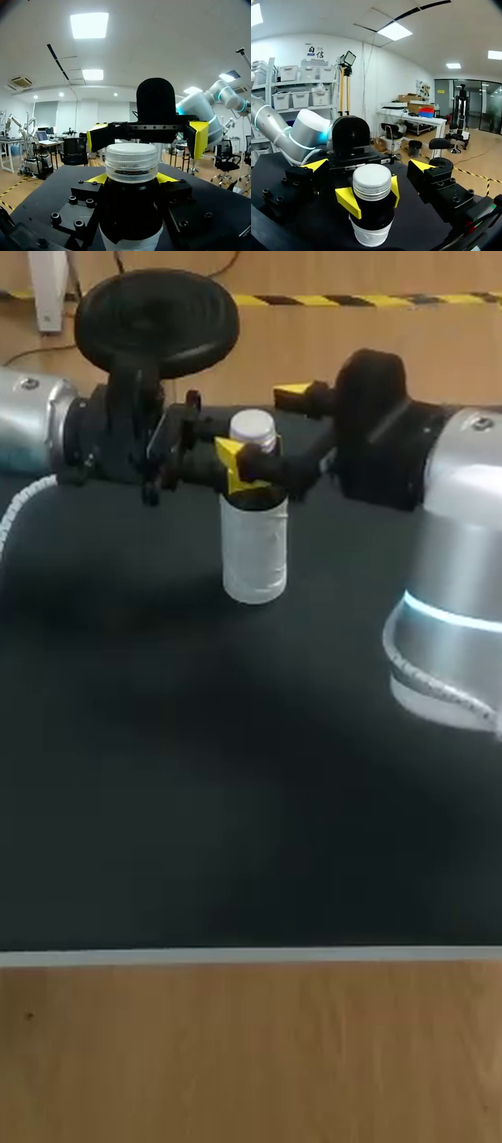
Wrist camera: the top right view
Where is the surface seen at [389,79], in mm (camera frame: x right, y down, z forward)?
(392, -1300, 2945)

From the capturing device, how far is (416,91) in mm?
3934

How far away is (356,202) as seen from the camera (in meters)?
0.091

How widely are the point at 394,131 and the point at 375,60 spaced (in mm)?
1983

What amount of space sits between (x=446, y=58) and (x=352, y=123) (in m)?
4.155

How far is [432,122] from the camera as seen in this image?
1.592 meters

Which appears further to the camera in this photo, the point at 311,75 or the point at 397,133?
the point at 397,133

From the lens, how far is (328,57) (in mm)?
1822

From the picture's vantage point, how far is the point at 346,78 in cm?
209.4

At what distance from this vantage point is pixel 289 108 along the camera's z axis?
1217 millimetres

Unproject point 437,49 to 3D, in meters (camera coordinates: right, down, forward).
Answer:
(1.809, -2.157, 2.269)

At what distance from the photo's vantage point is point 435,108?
3651 millimetres

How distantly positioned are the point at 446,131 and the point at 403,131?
1760 millimetres

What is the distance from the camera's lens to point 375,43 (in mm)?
2294

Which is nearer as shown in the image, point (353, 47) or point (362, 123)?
point (362, 123)

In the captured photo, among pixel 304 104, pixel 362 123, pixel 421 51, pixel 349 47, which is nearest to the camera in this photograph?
pixel 362 123

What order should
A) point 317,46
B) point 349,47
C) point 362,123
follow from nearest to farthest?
point 362,123
point 317,46
point 349,47

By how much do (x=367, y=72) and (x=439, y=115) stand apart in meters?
3.438

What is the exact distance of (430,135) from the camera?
123.61 inches

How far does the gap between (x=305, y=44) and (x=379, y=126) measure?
8.854 feet

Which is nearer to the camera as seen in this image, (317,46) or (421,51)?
(317,46)

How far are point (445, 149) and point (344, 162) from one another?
8.928ft

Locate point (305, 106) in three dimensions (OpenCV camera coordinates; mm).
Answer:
(-1033, -286, 1357)
